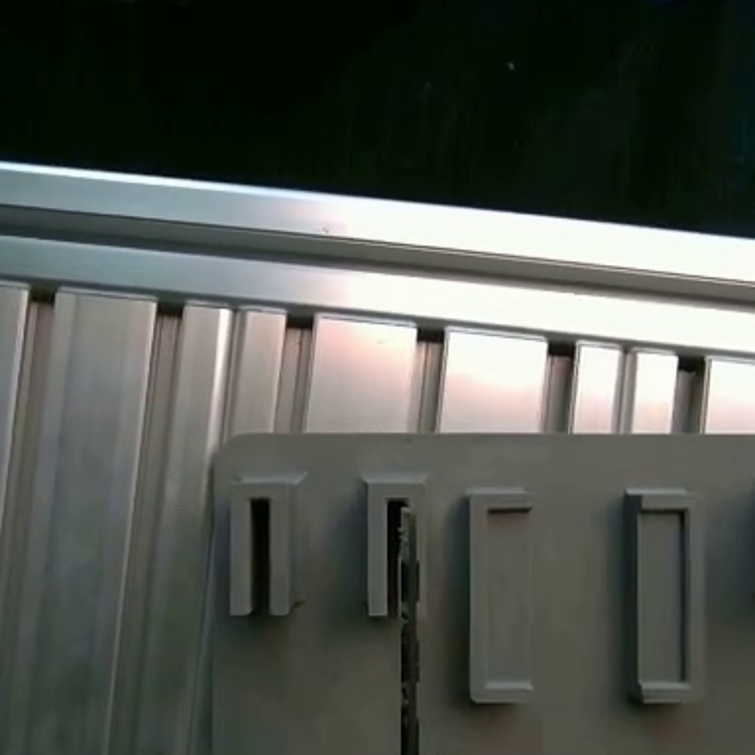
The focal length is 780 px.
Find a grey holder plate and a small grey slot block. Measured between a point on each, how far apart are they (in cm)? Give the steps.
Grey holder plate: pixel (626, 691), depth ≈ 22.4 cm
Small grey slot block: pixel (665, 647), depth ≈ 21.5 cm
Offset across the image ≈ 1.6 cm
Depth offset = 22.4 - 21.5 = 0.9 cm
Straight-line distance = sqrt(offset across the image^2 + depth offset^2) = sqrt(1.6^2 + 0.9^2) = 1.8 cm
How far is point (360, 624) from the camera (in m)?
0.226
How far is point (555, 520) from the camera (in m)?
0.225
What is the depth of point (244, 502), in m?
0.202
